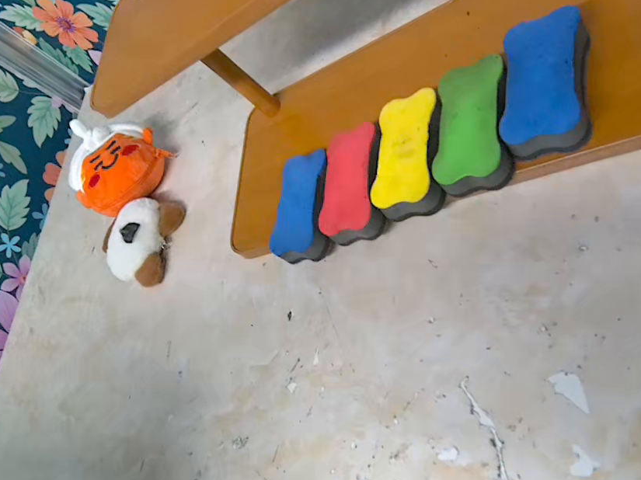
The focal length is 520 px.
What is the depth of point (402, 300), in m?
0.301
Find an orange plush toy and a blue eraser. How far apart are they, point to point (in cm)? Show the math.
Orange plush toy: pixel (114, 162), depth ≈ 50.6 cm
Blue eraser: pixel (544, 123), depth ≈ 24.7 cm
Gap in the image plane ≈ 28.4 cm
Depth gap = 50.6 - 24.7 = 25.9 cm
Straight-line distance = √(gap in the image plane² + depth gap²) = √(28.4² + 25.9²) = 38.4 cm
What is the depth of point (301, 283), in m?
0.359
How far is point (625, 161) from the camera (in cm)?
24.6
